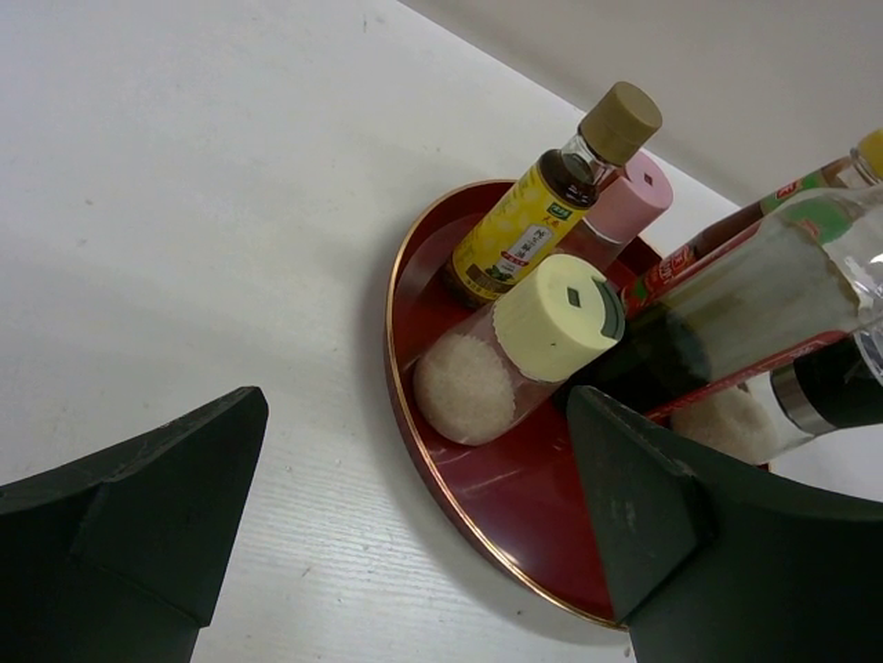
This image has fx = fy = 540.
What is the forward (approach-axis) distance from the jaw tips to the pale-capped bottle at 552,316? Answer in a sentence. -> To be level with the pale-capped bottle at 552,316, the gripper must still advance 0.060 m.
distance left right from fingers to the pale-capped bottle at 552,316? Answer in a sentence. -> The lateral move that lines the hand up with the pale-capped bottle at 552,316 is 0.053 m to the right.
